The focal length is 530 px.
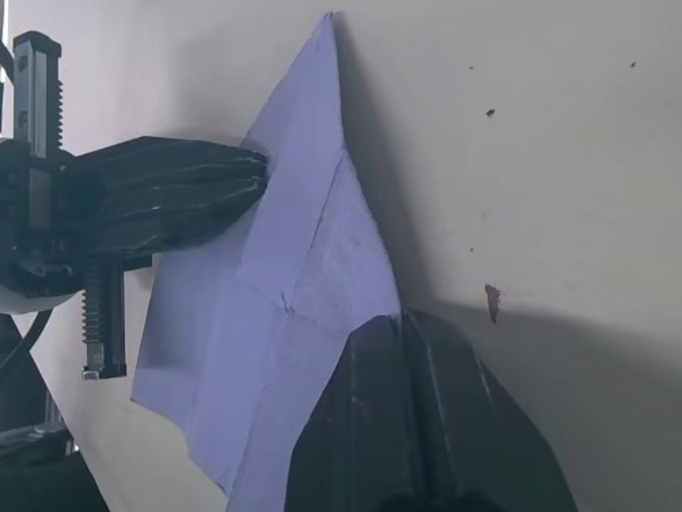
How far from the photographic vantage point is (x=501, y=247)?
9.6 centimetres

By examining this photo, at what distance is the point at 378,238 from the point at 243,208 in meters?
0.064

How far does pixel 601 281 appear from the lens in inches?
3.24

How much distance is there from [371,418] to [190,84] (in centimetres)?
18.0

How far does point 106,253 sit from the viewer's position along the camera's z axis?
176mm

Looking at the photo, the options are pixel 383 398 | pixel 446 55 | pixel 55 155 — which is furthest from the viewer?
pixel 55 155

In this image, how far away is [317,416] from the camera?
0.070 m

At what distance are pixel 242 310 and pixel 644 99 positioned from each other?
4.53 inches

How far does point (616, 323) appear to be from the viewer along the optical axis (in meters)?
0.080

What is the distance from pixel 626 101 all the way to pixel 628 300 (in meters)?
0.030

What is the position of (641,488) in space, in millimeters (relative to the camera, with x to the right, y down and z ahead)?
(45, 35, 76)

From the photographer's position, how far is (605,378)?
8.1 centimetres

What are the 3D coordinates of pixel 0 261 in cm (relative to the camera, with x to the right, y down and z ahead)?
(-11.2, 0.2, 17.5)

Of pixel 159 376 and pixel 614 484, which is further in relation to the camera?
pixel 159 376

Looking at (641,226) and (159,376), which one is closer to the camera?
(641,226)

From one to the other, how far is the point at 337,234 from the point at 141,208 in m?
0.074

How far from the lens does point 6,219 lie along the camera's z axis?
0.561 feet

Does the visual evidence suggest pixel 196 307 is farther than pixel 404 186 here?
Yes

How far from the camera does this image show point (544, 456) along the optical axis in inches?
2.43

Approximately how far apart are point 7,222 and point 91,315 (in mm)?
41

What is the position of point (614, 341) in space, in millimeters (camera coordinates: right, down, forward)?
(43, 13, 80)

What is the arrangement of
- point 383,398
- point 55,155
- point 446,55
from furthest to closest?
1. point 55,155
2. point 446,55
3. point 383,398

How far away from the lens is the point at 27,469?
65.4 cm
